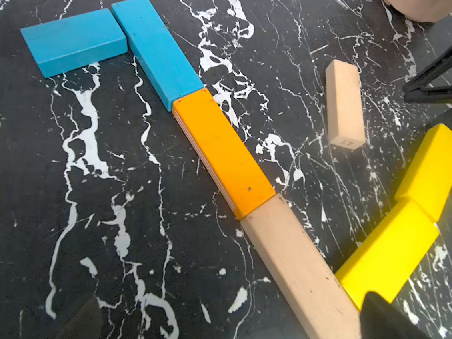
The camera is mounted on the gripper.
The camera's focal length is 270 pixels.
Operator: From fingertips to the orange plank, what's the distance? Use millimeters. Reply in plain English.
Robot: 98 millimeters.
